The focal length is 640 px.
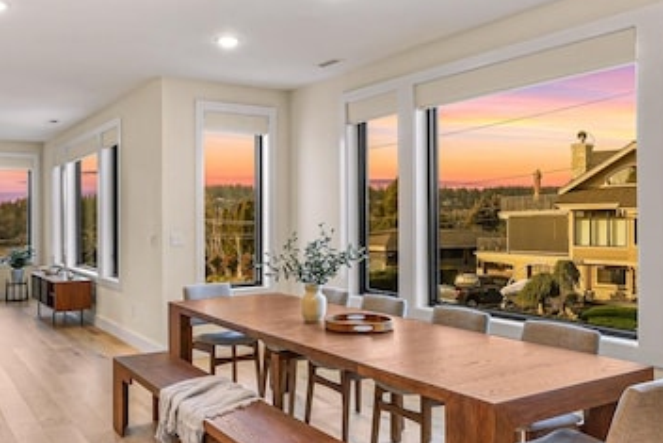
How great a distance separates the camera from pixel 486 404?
198 cm

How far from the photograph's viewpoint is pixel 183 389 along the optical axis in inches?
122

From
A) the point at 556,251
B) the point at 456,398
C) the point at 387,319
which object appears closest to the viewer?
the point at 456,398

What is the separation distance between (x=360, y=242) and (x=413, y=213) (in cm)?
86

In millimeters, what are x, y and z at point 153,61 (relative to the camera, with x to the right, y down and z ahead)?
(-1444, -1301, 5168)

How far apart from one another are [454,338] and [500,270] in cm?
161

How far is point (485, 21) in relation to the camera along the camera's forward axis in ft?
13.6

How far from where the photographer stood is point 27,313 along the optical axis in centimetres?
858

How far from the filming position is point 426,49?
15.5 feet

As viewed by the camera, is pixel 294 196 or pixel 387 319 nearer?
pixel 387 319

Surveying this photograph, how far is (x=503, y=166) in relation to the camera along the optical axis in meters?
4.46

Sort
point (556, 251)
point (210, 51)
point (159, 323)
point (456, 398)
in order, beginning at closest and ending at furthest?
point (456, 398) < point (556, 251) < point (210, 51) < point (159, 323)

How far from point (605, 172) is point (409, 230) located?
1.56m

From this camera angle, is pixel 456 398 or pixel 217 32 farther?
pixel 217 32

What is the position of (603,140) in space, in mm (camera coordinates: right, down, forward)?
(1609, -479, 3777)

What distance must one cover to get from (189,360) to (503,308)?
7.02ft

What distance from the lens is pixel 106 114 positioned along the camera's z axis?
7.27 metres

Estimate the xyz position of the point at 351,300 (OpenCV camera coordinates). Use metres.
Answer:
(0.16, 0.62, 4.99)

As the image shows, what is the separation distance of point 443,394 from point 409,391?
0.80 feet

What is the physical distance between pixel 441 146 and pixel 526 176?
30.8 inches

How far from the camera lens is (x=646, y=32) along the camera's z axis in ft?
10.8

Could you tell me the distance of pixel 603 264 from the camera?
3.78 metres

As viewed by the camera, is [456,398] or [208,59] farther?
[208,59]
